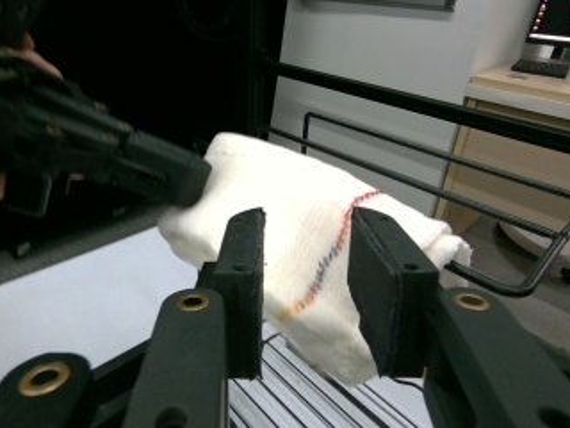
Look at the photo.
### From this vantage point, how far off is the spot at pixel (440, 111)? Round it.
The camera sees the spot at pixel (440, 111) at a depth of 100 centimeters.

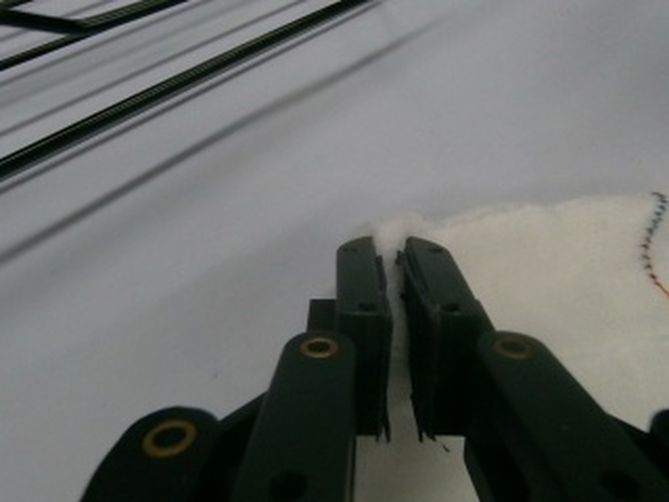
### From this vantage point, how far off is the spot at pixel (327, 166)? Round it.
The camera sees the spot at pixel (327, 166) at a depth of 15 centimeters.

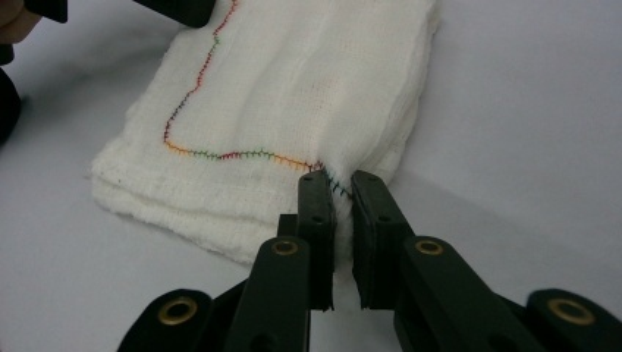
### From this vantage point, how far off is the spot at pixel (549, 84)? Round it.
The camera sees the spot at pixel (549, 84) at a depth of 12 centimeters.

